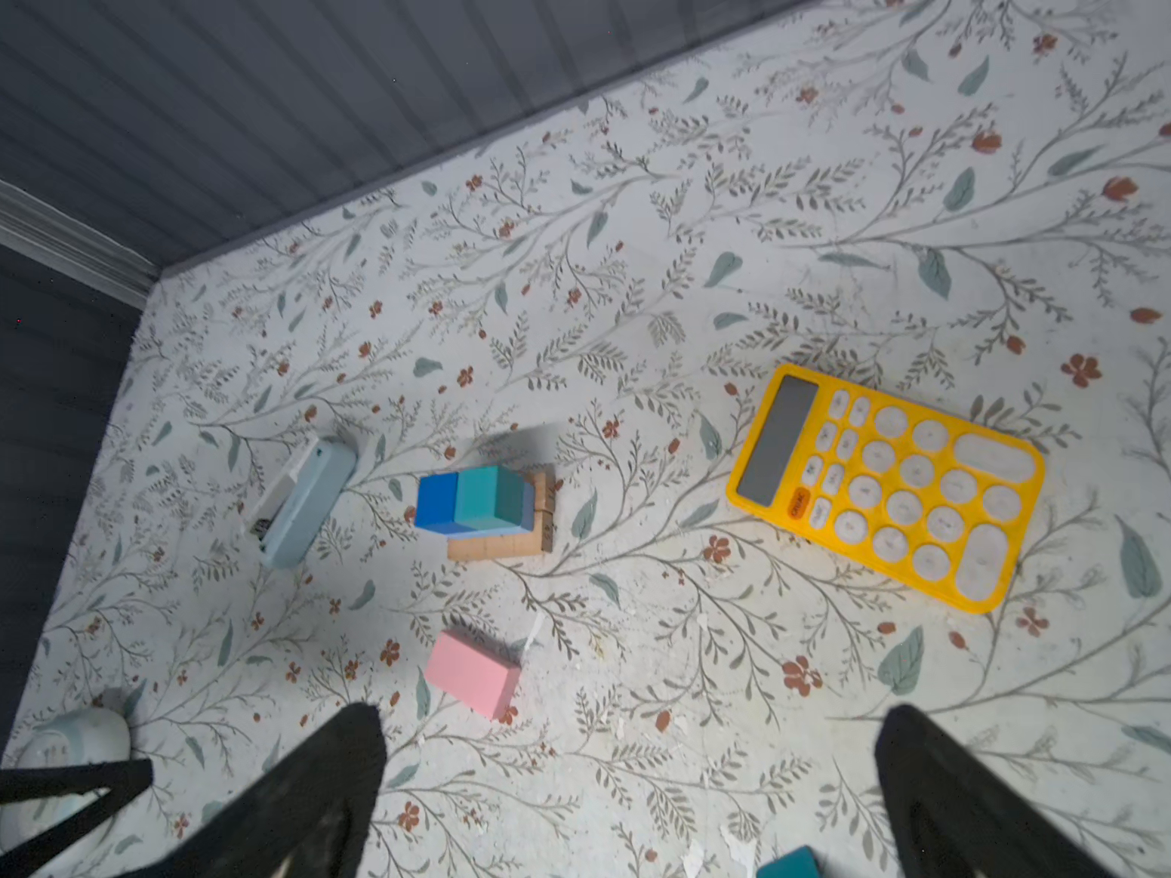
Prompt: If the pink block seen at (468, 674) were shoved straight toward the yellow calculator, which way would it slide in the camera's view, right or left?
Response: right

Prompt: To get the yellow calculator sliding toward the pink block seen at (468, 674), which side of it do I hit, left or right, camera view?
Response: right

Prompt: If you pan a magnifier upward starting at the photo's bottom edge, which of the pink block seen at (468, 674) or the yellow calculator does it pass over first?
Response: the pink block

